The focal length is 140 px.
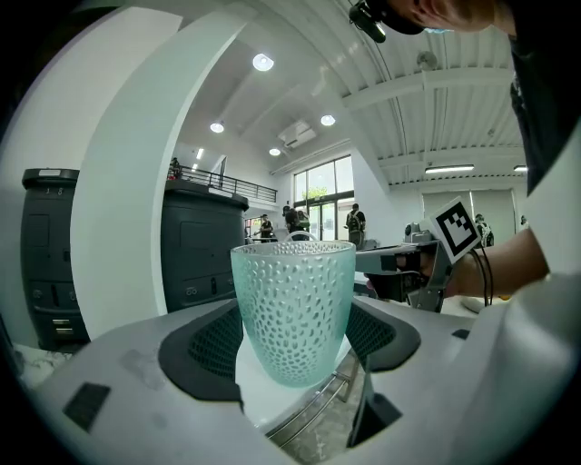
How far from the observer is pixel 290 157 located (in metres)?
6.416

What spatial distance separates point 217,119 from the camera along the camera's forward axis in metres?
3.821

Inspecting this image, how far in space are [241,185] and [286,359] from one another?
6858 millimetres

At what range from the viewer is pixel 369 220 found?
14.775 ft

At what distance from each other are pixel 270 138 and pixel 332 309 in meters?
6.977

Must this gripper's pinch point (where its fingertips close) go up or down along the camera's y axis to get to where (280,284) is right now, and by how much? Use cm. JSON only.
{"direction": "up", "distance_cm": 3.1}

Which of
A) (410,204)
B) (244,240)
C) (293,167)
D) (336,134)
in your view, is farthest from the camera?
(293,167)

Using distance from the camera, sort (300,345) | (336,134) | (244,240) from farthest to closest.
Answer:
1. (336,134)
2. (244,240)
3. (300,345)

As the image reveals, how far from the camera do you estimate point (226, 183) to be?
18.763ft

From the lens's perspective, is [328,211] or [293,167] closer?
[328,211]

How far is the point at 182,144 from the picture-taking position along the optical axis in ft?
12.954

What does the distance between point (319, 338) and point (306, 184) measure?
692.7 cm

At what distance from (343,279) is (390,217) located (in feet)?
17.035

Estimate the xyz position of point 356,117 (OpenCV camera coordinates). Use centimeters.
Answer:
(91.8, -166.4, 152.8)

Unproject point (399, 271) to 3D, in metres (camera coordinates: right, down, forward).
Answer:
(0.138, 0.050, 0.147)

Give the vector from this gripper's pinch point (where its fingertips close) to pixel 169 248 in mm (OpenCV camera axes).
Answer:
(-513, 11, 338)

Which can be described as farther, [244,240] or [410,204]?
[410,204]

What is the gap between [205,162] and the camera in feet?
16.366

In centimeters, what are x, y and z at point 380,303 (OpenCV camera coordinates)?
(4.9, 4.0, 6.3)

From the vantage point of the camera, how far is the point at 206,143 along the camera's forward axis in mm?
4475

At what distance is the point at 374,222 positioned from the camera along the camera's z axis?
4.398 meters

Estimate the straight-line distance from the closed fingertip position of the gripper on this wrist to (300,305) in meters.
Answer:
0.058

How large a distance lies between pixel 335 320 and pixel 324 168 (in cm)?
673.7

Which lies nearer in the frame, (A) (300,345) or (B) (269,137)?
(A) (300,345)

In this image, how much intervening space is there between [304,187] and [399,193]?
419.5 centimetres

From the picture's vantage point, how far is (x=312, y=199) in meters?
6.299

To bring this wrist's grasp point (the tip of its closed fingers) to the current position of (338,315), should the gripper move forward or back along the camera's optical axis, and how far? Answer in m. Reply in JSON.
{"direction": "back", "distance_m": 0.046}
